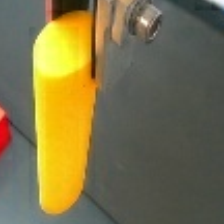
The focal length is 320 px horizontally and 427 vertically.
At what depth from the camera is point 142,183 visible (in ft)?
1.307

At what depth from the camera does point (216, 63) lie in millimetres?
354

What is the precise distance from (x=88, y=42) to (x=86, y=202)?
1.013 ft

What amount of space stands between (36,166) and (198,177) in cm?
21.5

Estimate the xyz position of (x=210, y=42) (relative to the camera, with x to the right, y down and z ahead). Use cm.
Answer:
(10.3, -5.5, 35.5)

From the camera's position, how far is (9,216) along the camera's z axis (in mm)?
412

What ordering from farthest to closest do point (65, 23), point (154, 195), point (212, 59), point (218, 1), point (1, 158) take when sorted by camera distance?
1. point (218, 1)
2. point (1, 158)
3. point (154, 195)
4. point (212, 59)
5. point (65, 23)

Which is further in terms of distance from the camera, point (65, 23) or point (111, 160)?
point (111, 160)

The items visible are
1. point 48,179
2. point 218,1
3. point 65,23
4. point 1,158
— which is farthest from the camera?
point 218,1

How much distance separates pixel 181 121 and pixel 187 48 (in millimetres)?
61

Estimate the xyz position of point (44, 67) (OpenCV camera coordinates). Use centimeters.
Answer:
(-2.9, -1.5, 13.9)

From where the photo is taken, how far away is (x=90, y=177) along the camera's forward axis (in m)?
0.426

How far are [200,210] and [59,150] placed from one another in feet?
0.815

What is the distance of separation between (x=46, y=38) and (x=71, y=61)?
0.58 inches

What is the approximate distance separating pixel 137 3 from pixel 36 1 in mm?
347

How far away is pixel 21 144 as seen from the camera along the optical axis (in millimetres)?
461

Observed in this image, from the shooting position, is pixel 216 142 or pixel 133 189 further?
pixel 133 189

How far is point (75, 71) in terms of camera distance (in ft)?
0.459

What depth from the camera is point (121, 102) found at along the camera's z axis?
1.313ft

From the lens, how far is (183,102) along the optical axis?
37.2cm

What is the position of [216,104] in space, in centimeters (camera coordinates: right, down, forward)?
(11.0, -0.6, 35.8)

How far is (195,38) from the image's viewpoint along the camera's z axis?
36.0 centimetres

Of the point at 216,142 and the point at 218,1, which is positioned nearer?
the point at 216,142
